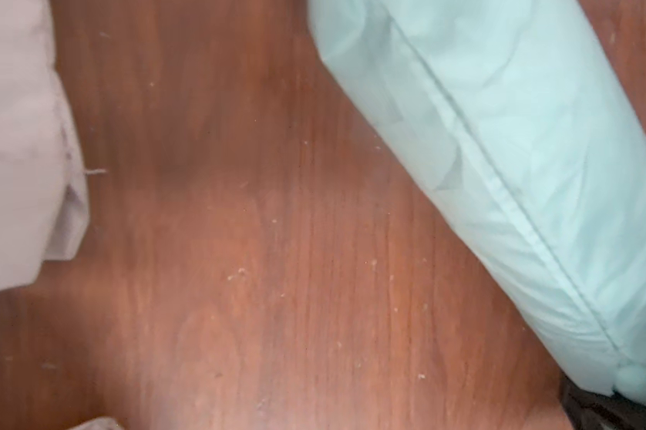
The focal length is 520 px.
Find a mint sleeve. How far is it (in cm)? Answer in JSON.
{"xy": [499, 121], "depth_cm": 12.6}
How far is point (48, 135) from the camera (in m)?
0.109
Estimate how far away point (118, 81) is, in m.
0.127
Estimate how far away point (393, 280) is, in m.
0.168
